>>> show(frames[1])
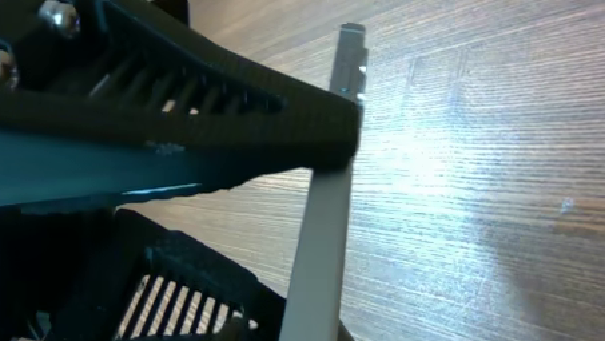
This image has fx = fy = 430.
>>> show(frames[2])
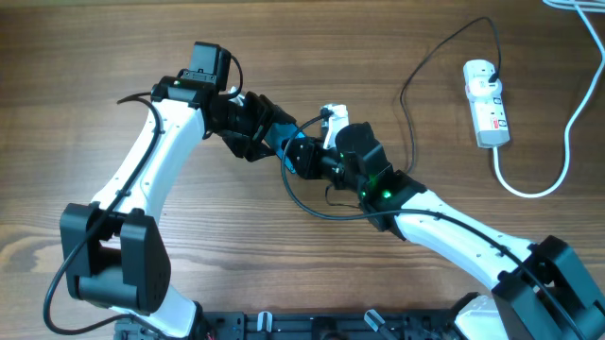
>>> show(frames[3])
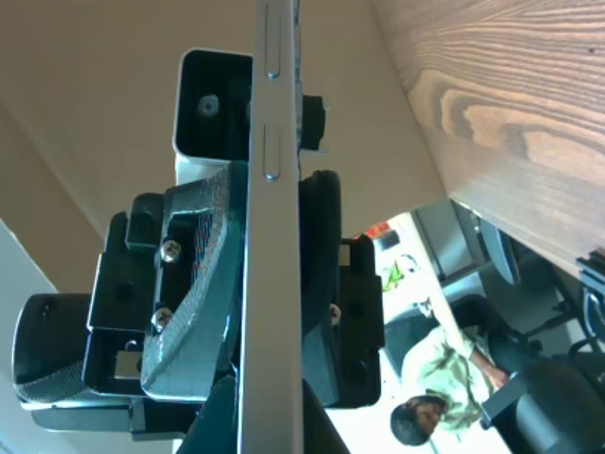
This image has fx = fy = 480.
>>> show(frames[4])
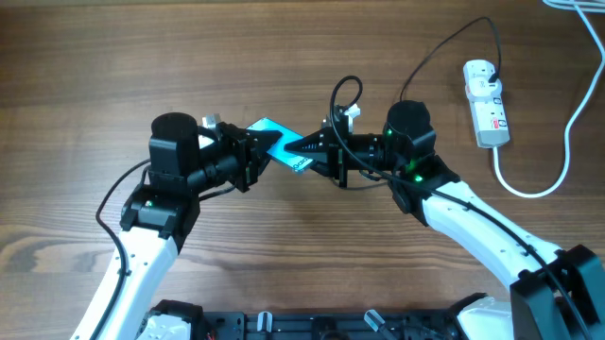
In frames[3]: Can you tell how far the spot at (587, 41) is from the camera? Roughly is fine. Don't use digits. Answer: Thirty-four centimetres.
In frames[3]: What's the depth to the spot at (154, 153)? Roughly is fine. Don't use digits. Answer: Eighty centimetres.
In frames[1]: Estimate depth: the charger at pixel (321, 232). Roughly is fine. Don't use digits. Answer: Eight centimetres.
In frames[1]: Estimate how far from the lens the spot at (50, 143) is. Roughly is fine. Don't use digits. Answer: Six centimetres.
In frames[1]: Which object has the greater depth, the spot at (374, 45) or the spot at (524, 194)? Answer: The spot at (374, 45).
